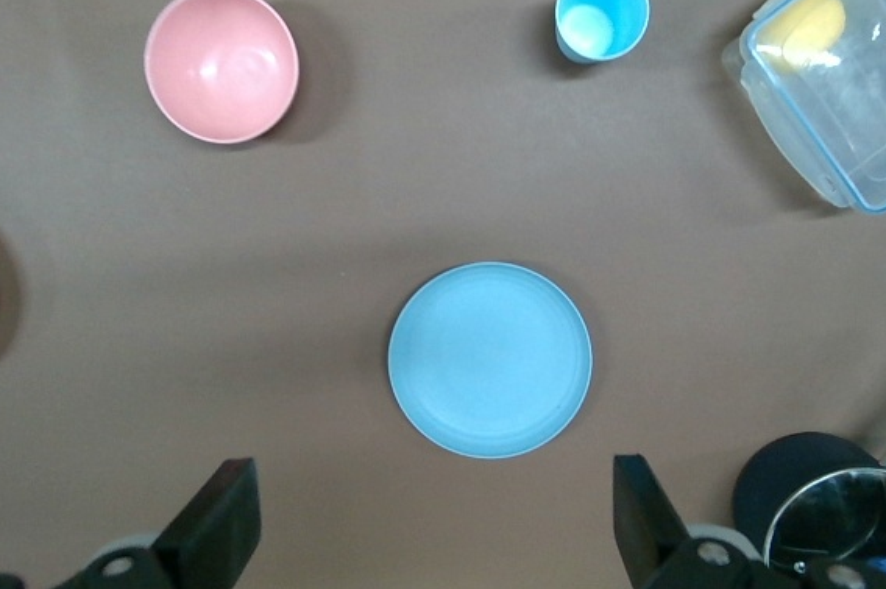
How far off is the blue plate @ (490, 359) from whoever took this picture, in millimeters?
Roughly 613 mm.
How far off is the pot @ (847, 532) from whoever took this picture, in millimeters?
Roughly 600 mm.
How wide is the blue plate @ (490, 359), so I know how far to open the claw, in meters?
Roughly 0.207 m.
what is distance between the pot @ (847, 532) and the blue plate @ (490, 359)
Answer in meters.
Roughly 0.398 m.
